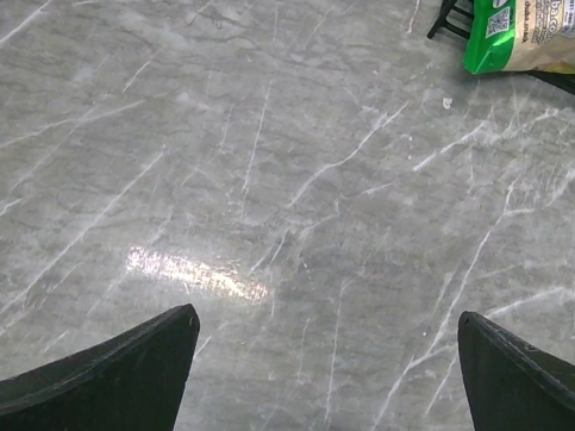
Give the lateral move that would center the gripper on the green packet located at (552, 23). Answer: 14.8 cm right.
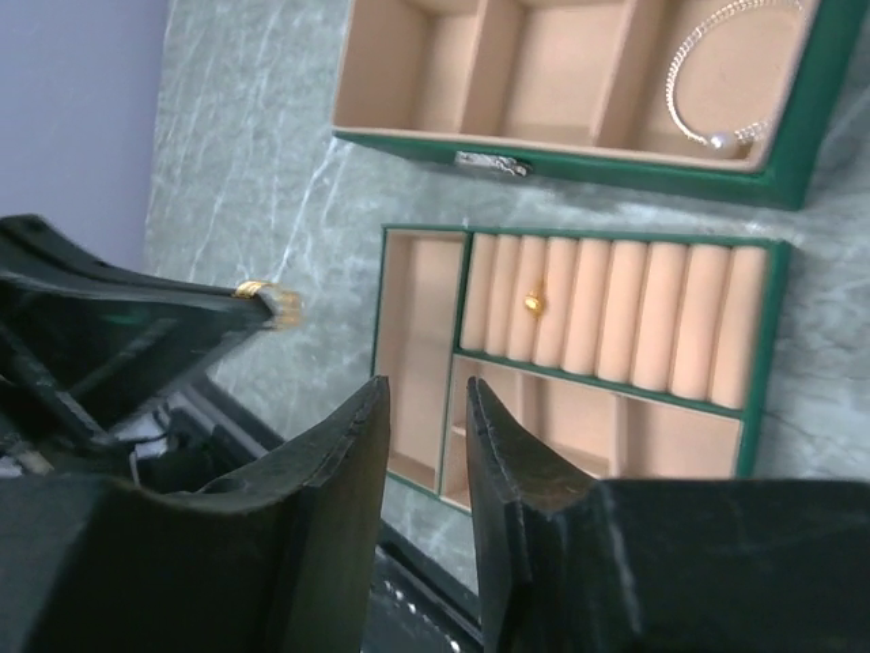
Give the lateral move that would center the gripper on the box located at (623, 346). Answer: 8.3 cm right.
